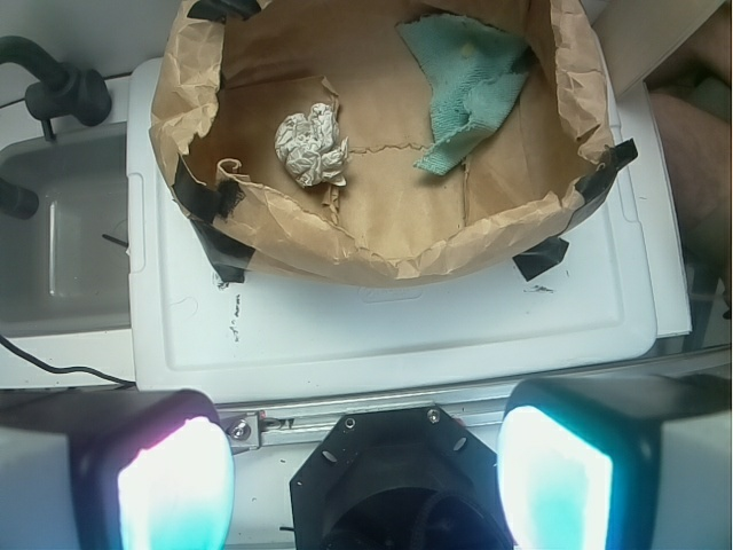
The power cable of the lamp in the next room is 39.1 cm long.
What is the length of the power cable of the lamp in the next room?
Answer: The power cable of that lamp is 39.1 cm long.
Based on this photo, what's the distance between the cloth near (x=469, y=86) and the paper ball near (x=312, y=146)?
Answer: 5 in
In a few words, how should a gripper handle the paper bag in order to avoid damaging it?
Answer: Gently, without tearing the paper.
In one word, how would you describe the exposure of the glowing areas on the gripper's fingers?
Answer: Overexposed
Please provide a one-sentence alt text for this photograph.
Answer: An open brown paper bag, taped to a white surface, holds a crumpled pale ball and a teal cloth.
